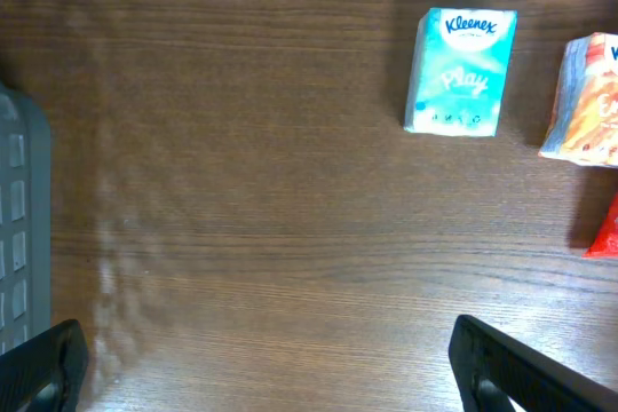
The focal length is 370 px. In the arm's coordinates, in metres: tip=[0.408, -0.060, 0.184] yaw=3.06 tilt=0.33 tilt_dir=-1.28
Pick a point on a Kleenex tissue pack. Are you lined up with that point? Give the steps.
Kleenex tissue pack: at (465, 40)
Going straight down, the gripper lands at: (300, 214)
Gap right in the image ~ 0.100 m
Gap up in the image ~ 0.117 m
Image right, in the arm's axes = (cos(yaw), sin(yaw)) = (cos(3.06), sin(3.06)) = (-0.997, 0.082)
Image up, in the arm's axes = (-sin(yaw), cos(yaw)) = (-0.082, -0.997)
Move = gap right * image right + gap up * image up = 0.100 * (-0.997, 0.082) + 0.117 * (-0.082, -0.997) = (-0.109, -0.108) m
Goal = tip + move = (0.408, -0.060) + (-0.109, -0.108) = (0.299, -0.168) m
Distance to move = sqrt((-0.109)**2 + (-0.108)**2) = 0.153 m
Lined up (within 0.02 m)? 0.153 >= 0.02, so no
